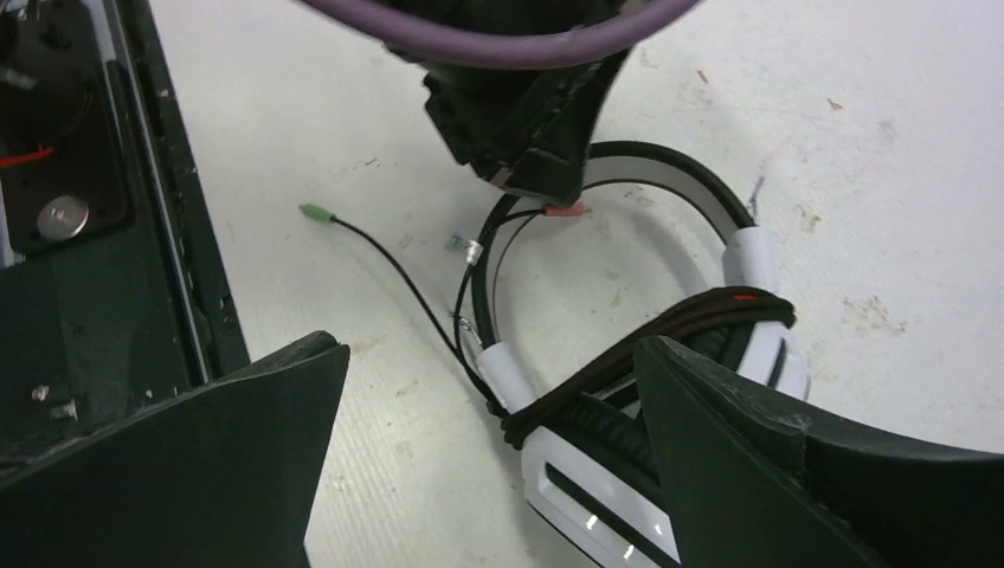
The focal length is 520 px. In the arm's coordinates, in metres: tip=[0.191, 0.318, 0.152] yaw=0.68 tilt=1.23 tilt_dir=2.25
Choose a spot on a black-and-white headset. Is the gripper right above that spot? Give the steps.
Black-and-white headset: pixel (591, 478)
Spot straight below the gripper: (491, 393)
Offset right in the image ≈ 0.039 m
Offset up in the image ≈ -0.036 m
Image right, in the arm's axes = (cos(yaw), sin(yaw)) = (cos(0.68), sin(0.68)) = (0.778, 0.629)
Image up, in the arm's axes = (-sin(yaw), cos(yaw)) = (-0.629, 0.778)
Move = offset right · image right + offset up · image up = 0.039 · (0.778, 0.629) + (-0.036) · (-0.629, 0.778) = (0.053, -0.003) m
New position = tip + move = (0.191, 0.318) + (0.053, -0.003) = (0.244, 0.315) m
Length of the move = √(0.053² + (-0.003)²) = 0.053 m
Lined up (within 0.02 m)? 0.053 ≥ 0.02, so no
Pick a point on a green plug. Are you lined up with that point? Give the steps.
Green plug: pixel (315, 212)
Spot straight below the gripper: (491, 393)
Offset right in the image ≈ -0.112 m
Offset up in the image ≈ 0.122 m
Image right, in the arm's axes = (cos(yaw), sin(yaw)) = (cos(0.68), sin(0.68)) = (0.778, 0.629)
Image up, in the arm's axes = (-sin(yaw), cos(yaw)) = (-0.629, 0.778)
Move = offset right · image right + offset up · image up = -0.112 · (0.778, 0.629) + 0.122 · (-0.629, 0.778) = (-0.164, 0.024) m
New position = tip + move = (0.191, 0.318) + (-0.164, 0.024) = (0.027, 0.342) m
Length of the move = √((-0.164)² + 0.024²) = 0.166 m
Lined up (within 0.02 m)? 0.166 ≥ 0.02, so no
